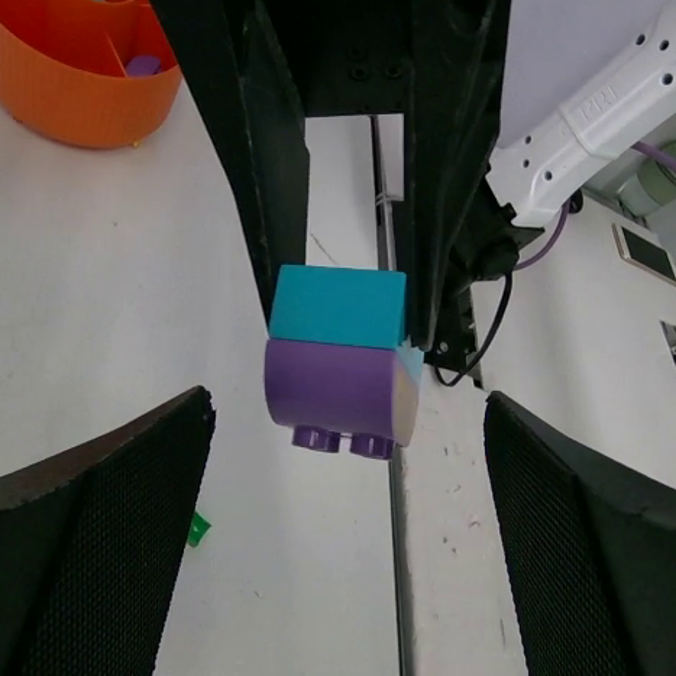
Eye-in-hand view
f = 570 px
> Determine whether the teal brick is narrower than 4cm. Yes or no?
yes
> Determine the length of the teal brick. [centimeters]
3.2
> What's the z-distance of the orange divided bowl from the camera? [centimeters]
41.2
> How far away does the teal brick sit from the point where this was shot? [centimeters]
13.4
